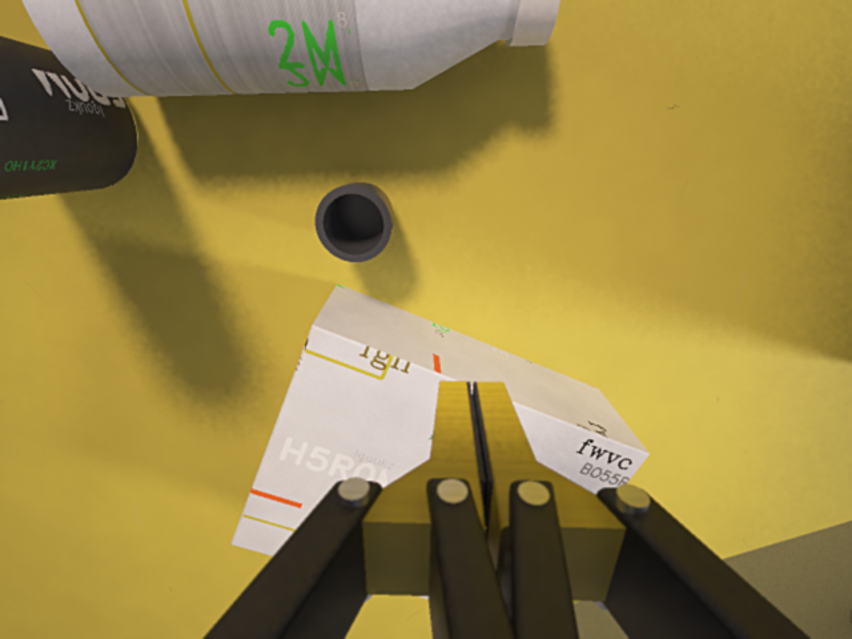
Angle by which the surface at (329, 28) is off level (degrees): 31 deg
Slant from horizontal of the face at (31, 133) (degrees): 90 deg
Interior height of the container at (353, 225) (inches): 1.2 inches
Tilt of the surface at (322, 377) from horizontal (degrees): 0 deg
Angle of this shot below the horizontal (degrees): 68 deg
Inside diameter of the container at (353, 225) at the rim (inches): 1.0 inches
